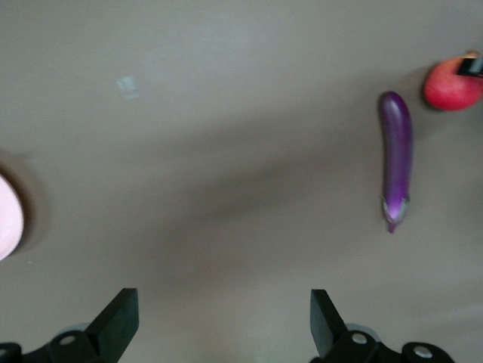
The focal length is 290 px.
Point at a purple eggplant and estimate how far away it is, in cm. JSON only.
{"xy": [393, 109], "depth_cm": 44.4}
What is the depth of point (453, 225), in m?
0.559
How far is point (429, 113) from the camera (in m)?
0.480
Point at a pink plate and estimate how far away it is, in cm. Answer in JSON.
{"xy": [10, 207], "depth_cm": 46.2}
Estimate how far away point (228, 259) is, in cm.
53.9
